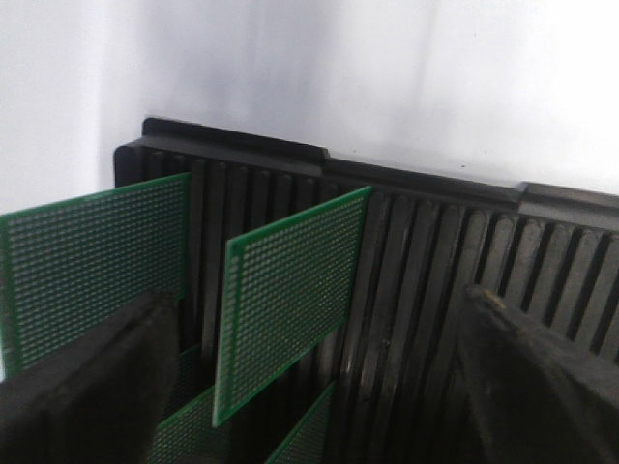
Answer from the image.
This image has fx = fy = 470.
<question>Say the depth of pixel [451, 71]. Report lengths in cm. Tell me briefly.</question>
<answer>In camera coordinates, pixel [451, 71] has a depth of 19.7 centimetres.</answer>
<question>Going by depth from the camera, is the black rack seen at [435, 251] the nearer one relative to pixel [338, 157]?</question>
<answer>yes</answer>
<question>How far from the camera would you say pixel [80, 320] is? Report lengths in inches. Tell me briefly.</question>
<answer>From where the picture was taken, pixel [80, 320] is about 6.6 inches away.</answer>
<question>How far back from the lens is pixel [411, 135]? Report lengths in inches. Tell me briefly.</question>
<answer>The distance from the camera to pixel [411, 135] is 8.1 inches.</answer>
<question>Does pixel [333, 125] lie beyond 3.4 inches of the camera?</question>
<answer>yes</answer>
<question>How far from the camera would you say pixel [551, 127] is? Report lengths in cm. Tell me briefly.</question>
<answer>The distance from the camera to pixel [551, 127] is 19.3 centimetres.</answer>
